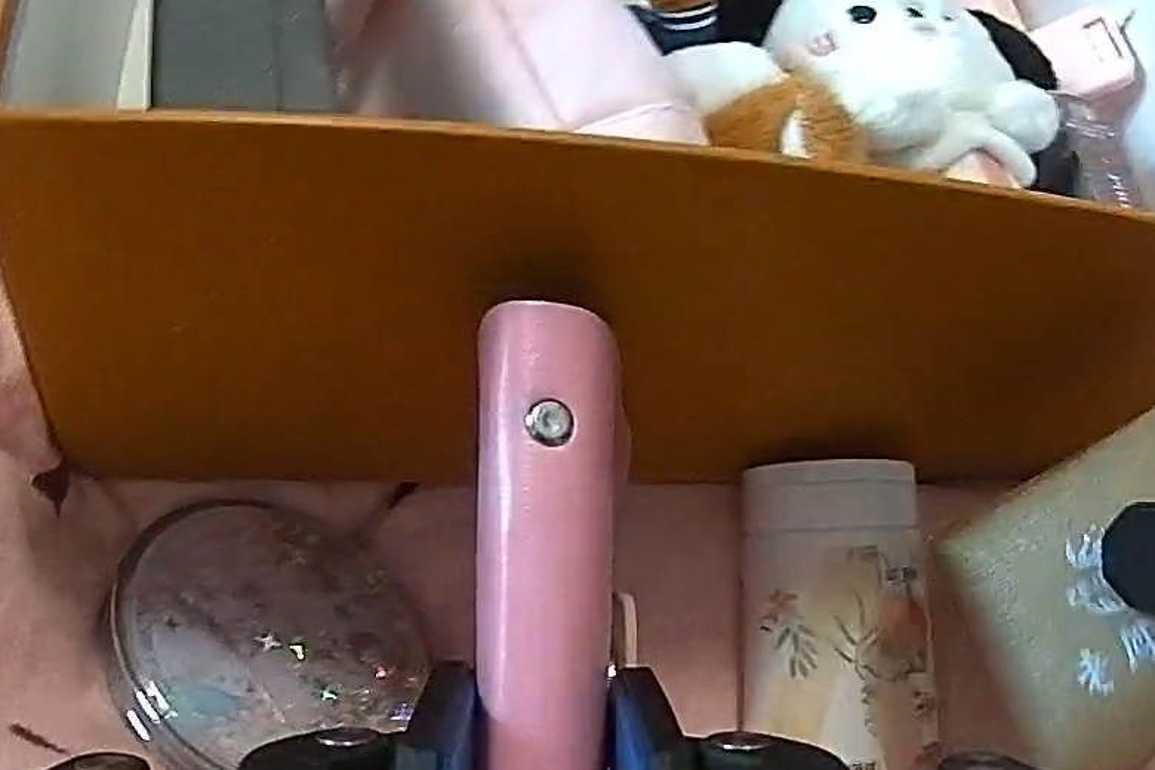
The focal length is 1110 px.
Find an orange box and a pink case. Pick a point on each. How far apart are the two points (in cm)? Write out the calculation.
Orange box: pixel (307, 299), depth ≈ 16.8 cm
Pink case: pixel (545, 564), depth ≈ 13.9 cm
Difference across the image ≈ 5.2 cm
Depth difference = 16.8 - 13.9 = 2.9 cm
Straight-line distance = √(difference across the image² + depth difference²) = √(5.2² + 2.9²) = 6.0 cm
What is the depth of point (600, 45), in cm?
19.1
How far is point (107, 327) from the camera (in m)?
0.168
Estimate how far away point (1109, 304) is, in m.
0.193
